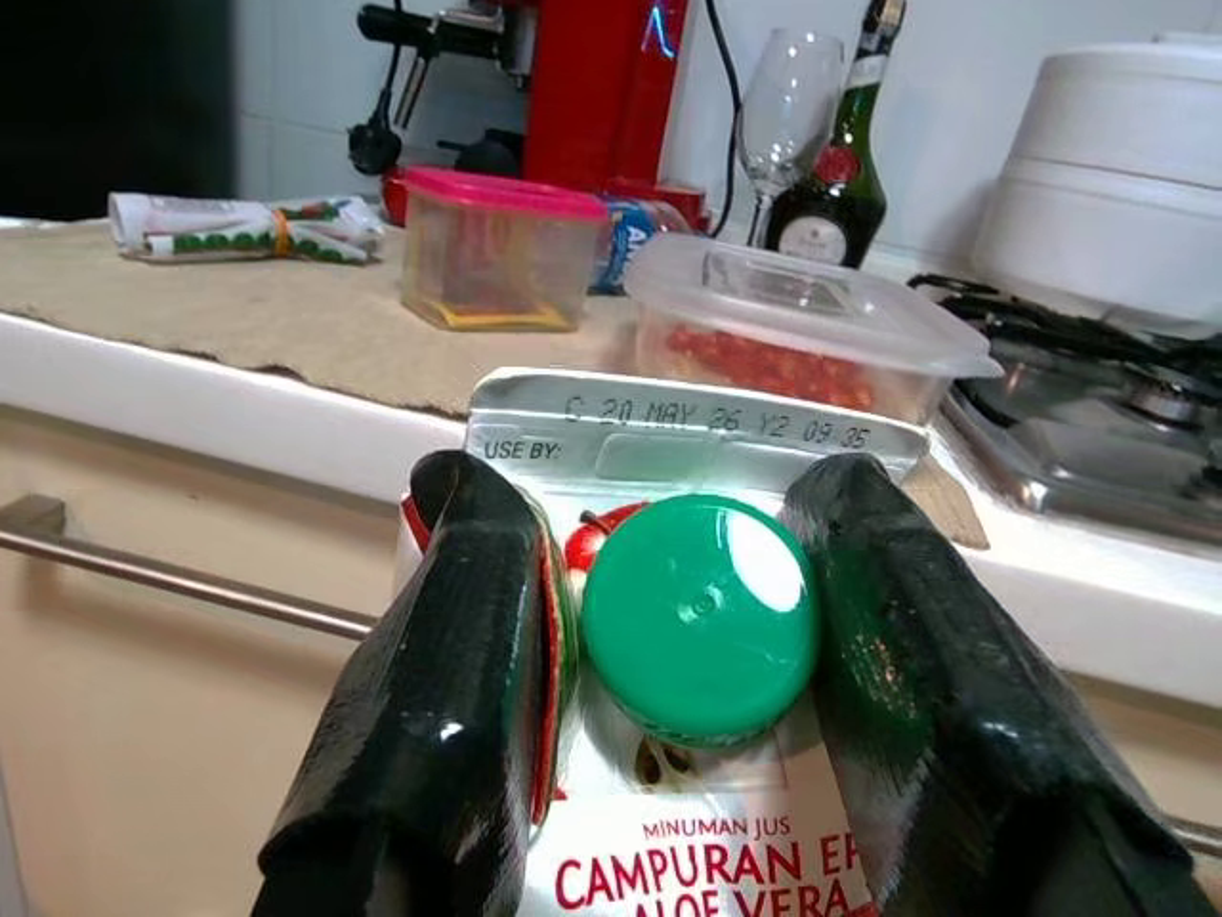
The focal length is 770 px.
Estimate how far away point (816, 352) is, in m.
0.260
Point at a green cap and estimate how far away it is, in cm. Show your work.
Pixel: (697, 606)
Edge pixels: (678, 497), (719, 743)
Size in pixels = sqrt((719 - 678)^2 + (743 - 497)^2) = 249 px
Physical size ≈ 2.7 cm
Distance = focal length * physical size / size in pixels = 770 * 2.7 / 249 = 8.3 cm
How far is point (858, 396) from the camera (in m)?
0.269
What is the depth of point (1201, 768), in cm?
27.4
